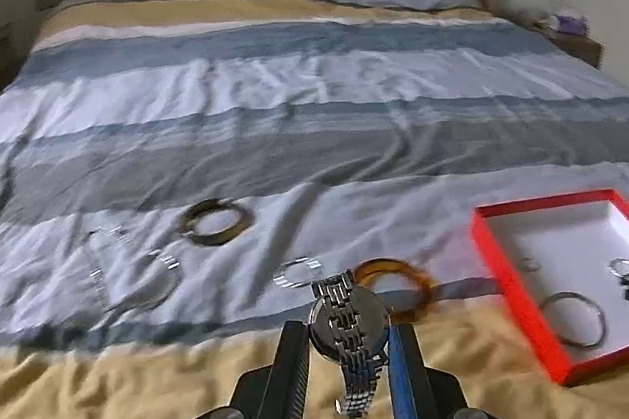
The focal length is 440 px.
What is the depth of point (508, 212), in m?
0.46
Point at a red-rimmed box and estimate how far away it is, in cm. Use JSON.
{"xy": [567, 233], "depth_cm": 47.3}
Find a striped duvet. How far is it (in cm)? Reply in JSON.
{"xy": [359, 119], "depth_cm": 69.5}
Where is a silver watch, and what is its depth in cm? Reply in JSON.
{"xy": [347, 316], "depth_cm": 12.4}
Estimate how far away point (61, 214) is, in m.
0.48
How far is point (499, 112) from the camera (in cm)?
73.6
